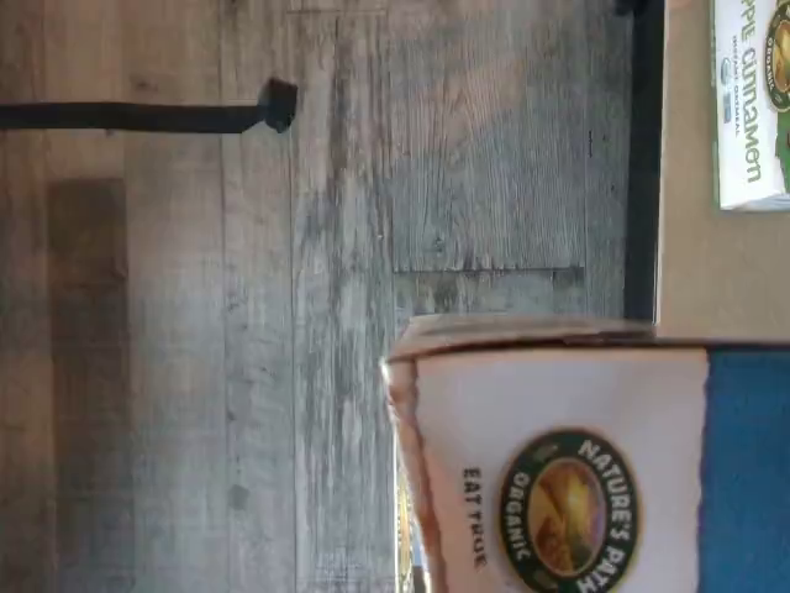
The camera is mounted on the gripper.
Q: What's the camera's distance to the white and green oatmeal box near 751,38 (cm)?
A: roughly 37.4cm
